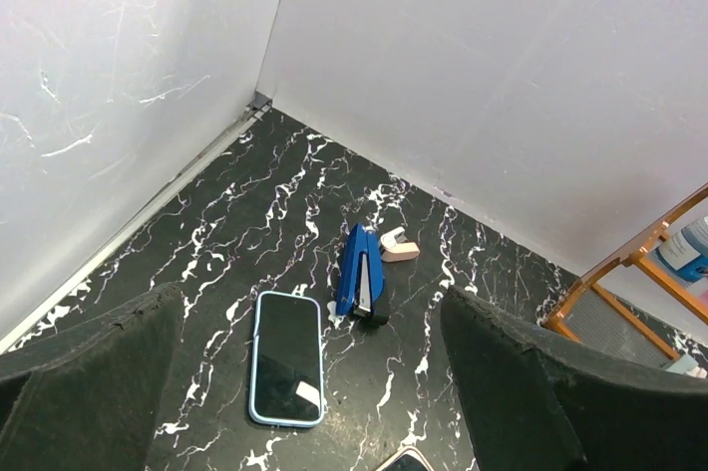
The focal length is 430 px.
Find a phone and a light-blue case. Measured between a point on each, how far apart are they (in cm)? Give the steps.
Phone: pixel (285, 392), depth ~ 43.4 cm
Light-blue case: pixel (267, 420), depth ~ 41.1 cm
Gap across the image ~ 2.4 cm
Depth gap = 43.4 - 41.1 = 2.3 cm
Total distance = sqrt(gap across the image**2 + depth gap**2) = sqrt(2.4**2 + 2.3**2) = 3.3 cm
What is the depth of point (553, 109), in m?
0.657
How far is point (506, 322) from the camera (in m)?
0.105
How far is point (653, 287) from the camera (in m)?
0.758
